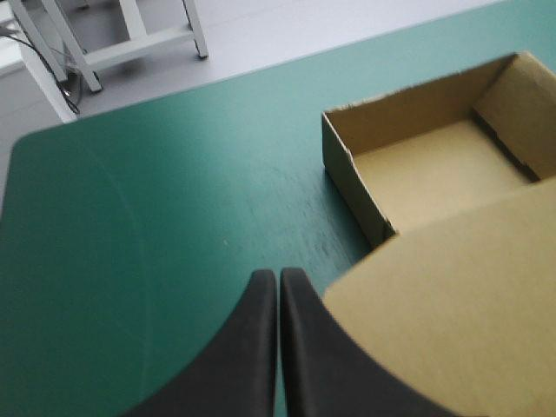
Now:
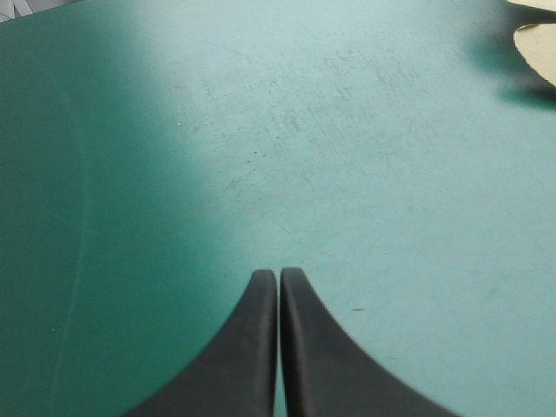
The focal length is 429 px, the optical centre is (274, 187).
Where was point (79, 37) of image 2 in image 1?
[138, 144]
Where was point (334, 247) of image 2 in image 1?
hidden
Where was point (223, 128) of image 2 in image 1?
[264, 253]
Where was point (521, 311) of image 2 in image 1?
out of view
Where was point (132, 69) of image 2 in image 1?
[185, 182]
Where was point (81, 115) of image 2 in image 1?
[143, 229]
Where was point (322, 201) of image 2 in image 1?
hidden
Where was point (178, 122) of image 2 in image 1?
[226, 244]
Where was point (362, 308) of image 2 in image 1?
out of view
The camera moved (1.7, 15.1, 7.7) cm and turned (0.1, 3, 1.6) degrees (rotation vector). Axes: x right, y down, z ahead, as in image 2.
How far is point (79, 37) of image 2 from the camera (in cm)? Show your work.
In image 1: (138, 144)
Lens distortion: small
Corrected for the turn = (138, 144) rotated by (-0.1, -3, -1.6) degrees = (112, 148)
Parallax in y = 148 - 37 = 111 px
Pixels from centre = 148 - 187 = -39 px
Depth = (focal length * move down - pixels from centre * move ahead) / parallax = (429 * 15.1 - (-39) * 7.7) / 111 = (6477.9 - (-300.3)) / 111 = 6778.2 / 111 = 61.1 cm
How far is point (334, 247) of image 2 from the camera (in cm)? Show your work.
In image 1: hidden, so can't triangulate
Estimated depth: about 36.1 cm
